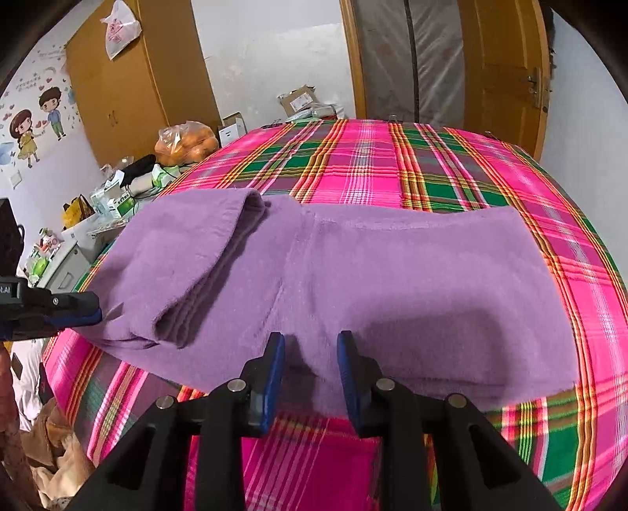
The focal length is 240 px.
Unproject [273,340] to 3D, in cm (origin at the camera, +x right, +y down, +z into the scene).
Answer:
(-1.8, 3.1, 11.0)

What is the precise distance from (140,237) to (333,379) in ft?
0.858

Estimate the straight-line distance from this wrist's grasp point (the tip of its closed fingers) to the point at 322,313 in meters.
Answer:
0.019

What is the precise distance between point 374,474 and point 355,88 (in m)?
1.662

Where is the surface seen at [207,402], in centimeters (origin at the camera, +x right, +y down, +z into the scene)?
(-3.3, 4.1, 6.5)

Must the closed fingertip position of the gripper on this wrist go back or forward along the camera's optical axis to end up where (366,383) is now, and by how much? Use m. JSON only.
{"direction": "back", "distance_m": 0.051}

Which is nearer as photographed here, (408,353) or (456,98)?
(408,353)

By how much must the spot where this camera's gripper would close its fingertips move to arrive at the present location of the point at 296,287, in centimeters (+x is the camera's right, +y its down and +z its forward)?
(-1.0, -2.8, 2.6)

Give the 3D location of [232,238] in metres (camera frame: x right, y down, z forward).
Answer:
(-0.064, -0.030, 0.188)

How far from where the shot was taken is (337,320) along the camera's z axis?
0.135m

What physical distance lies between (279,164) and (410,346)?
33.3 centimetres

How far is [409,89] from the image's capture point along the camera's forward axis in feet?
4.113

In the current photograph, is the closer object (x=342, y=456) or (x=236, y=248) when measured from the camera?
(x=342, y=456)

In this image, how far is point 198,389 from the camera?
0.126m

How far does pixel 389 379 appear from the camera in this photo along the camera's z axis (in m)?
0.078

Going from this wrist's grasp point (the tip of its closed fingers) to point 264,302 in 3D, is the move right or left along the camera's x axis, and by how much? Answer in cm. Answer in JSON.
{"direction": "left", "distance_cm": 3.1}

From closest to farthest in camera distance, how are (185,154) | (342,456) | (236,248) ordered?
(342,456) < (236,248) < (185,154)

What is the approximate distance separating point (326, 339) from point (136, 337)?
0.134m

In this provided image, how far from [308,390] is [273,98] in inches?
67.14

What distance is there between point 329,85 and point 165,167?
1.087 m

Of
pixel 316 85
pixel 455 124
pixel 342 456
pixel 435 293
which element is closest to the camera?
pixel 342 456

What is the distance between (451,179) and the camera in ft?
0.839

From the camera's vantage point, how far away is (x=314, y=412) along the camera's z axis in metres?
0.112

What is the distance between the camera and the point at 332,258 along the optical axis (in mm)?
163

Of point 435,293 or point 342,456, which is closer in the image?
point 342,456

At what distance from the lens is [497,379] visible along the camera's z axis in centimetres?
9.0

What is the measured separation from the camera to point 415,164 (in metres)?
0.293
